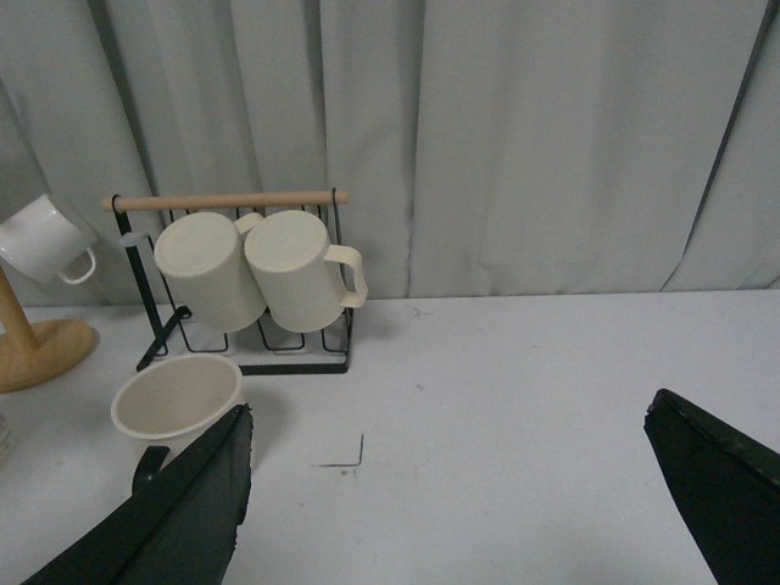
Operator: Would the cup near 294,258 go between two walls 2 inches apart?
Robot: No
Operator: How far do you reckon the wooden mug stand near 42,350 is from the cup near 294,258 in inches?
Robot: Approx. 14 inches
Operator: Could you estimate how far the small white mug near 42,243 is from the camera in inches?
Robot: Approx. 19 inches
